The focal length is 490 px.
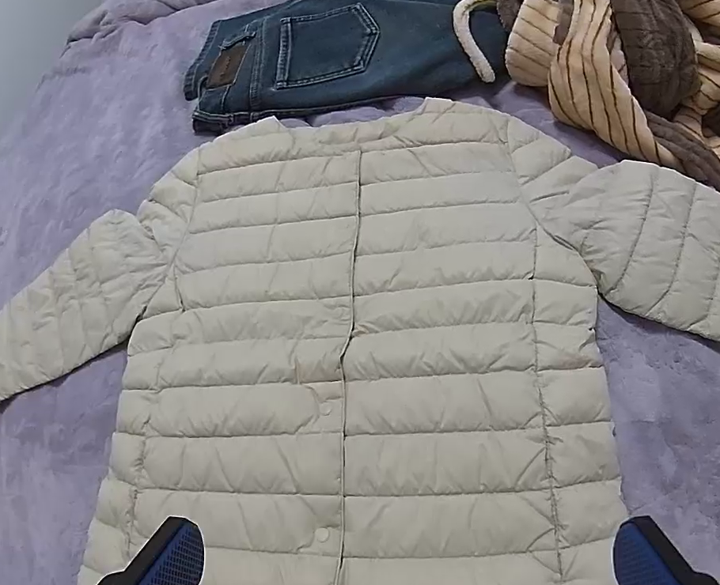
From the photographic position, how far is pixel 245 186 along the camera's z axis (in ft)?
1.64

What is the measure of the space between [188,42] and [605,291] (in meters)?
0.83

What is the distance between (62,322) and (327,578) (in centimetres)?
41.5

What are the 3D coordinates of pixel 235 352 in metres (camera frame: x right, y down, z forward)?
(-0.102, 0.046, 0.390)

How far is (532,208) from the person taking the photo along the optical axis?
0.42 meters

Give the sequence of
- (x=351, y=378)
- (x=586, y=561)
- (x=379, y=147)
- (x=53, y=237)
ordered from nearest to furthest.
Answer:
(x=586, y=561) → (x=351, y=378) → (x=379, y=147) → (x=53, y=237)

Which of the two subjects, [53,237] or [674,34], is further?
[53,237]

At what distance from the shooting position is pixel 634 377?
33.8 cm

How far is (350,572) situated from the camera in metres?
0.28

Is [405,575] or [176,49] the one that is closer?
[405,575]

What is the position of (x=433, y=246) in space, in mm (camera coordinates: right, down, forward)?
(63, -41, 418)

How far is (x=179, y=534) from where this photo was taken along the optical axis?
0.332ft

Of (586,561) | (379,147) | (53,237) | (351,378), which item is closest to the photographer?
(586,561)

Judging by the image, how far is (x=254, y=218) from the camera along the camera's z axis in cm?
47.5

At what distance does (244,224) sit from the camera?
477mm

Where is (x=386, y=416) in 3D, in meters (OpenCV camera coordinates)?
(0.018, 0.087, 0.335)

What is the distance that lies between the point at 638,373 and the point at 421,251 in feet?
0.68

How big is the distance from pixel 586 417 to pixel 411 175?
0.921ft

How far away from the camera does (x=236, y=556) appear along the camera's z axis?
0.30 meters

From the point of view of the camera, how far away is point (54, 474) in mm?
401

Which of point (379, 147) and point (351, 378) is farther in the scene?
point (379, 147)

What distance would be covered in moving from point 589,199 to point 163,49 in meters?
0.82

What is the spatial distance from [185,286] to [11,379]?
10.60 inches
